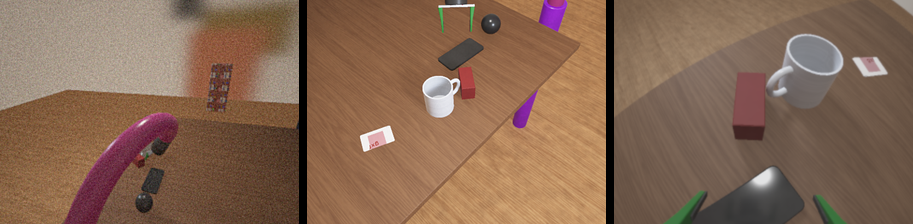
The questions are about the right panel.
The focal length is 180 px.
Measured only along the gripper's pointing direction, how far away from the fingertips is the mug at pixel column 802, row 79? 123 mm
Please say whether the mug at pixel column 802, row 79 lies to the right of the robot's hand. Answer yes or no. yes
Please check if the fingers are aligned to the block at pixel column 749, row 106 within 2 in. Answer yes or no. no
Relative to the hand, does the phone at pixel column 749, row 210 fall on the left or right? left
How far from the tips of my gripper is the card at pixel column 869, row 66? 387 mm
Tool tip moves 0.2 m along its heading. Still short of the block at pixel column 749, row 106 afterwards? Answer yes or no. no
